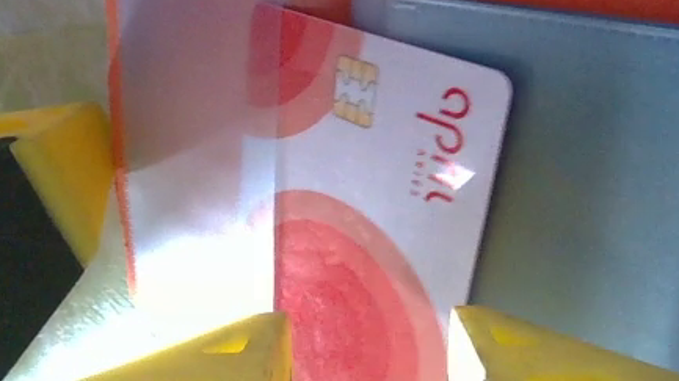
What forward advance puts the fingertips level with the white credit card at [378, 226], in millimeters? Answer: I'd say 26 millimeters.
